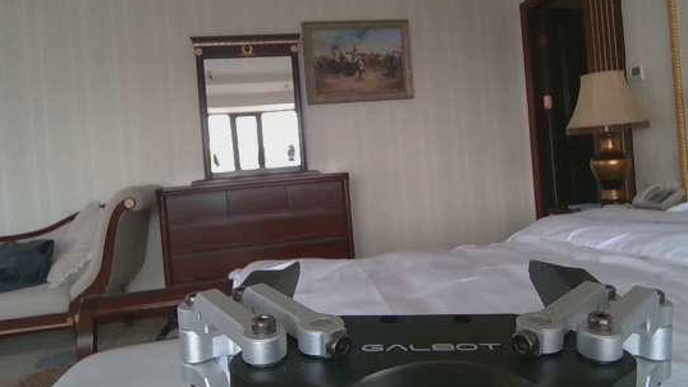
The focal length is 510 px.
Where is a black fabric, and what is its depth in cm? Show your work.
Location: (9, 267)
Edge pixels: (13, 243), (17, 289)
Size in the image = √((17 − 13)² + (289 − 243)²) = 46 px
True size ≈ 25.9 cm
Depth = focal length × true size ÷ size in the image = 510 × 25.9 ÷ 46 = 287.2 cm
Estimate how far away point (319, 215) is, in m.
3.205
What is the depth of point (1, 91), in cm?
322.9
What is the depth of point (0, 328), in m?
2.591
